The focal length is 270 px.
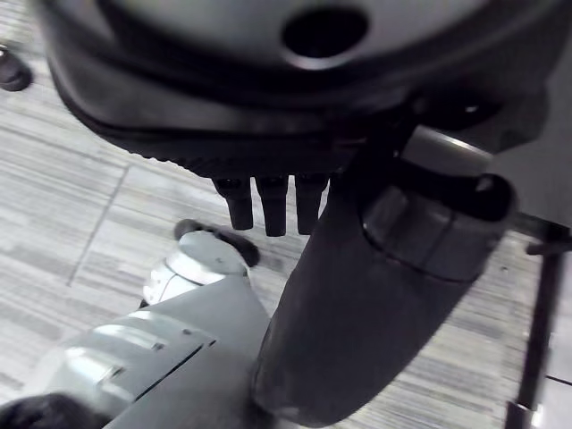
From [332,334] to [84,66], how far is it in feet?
0.23

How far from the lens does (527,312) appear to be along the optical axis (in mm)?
613

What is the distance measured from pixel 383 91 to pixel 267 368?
8.7cm

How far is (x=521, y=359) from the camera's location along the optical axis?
59.1cm

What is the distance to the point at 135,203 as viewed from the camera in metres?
0.63

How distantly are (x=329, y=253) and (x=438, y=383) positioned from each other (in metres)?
0.70

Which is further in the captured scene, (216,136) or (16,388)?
(16,388)

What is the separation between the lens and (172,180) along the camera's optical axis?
63.5cm

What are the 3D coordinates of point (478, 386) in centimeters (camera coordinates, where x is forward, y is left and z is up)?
(59.5, -39.5, -35.2)

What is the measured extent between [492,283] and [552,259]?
14.2 centimetres

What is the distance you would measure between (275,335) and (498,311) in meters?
0.72

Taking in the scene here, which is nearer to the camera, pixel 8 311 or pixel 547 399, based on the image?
pixel 547 399

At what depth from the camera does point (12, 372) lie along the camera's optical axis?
1.977 ft

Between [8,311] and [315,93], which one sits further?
[8,311]

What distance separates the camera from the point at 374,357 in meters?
0.07

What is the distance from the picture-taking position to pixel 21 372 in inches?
23.71

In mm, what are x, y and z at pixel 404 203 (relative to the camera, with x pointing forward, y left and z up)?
(46, -18, 4)

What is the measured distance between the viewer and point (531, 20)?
3.7 centimetres

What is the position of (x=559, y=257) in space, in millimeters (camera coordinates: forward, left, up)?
(589, -572, -68)

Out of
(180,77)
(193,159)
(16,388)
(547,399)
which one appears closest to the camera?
(180,77)

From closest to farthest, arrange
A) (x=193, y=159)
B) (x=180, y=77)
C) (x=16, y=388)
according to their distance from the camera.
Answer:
(x=180, y=77), (x=193, y=159), (x=16, y=388)

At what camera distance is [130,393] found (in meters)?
0.14

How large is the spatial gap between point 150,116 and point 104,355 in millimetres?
172
